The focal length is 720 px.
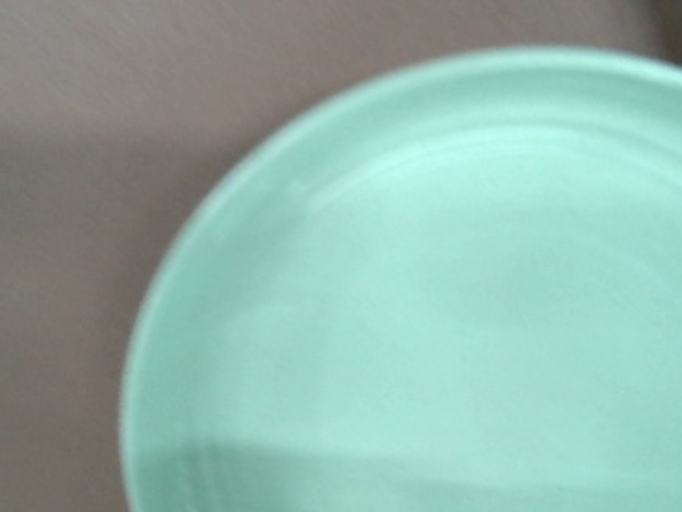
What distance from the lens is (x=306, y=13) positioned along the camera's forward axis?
182mm

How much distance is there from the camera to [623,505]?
191 millimetres

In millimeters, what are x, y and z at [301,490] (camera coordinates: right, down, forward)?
(-11, 67, 200)

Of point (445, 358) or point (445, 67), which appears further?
point (445, 358)

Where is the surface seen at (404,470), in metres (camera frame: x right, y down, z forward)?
(0.018, 0.060, 0.197)

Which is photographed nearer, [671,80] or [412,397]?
[671,80]

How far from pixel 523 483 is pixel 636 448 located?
32mm

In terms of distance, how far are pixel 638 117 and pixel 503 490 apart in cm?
10.5

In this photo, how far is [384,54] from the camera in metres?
0.182

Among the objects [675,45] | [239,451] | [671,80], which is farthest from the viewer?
[239,451]

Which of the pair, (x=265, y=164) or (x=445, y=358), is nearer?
(x=265, y=164)

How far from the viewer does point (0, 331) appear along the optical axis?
208 millimetres

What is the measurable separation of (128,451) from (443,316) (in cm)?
8.7

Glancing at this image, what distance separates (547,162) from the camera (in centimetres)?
17.5

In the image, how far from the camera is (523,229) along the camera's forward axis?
180 mm

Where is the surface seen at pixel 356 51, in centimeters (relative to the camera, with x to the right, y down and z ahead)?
(0.4, -5.0, 18.2)

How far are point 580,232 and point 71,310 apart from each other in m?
0.139

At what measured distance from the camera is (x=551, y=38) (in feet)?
0.578

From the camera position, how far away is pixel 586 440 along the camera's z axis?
0.189 m

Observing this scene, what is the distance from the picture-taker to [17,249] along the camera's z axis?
202 millimetres

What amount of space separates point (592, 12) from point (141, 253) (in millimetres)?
129

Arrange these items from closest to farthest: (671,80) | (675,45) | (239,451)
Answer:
(671,80), (675,45), (239,451)

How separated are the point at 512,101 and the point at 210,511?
0.133m
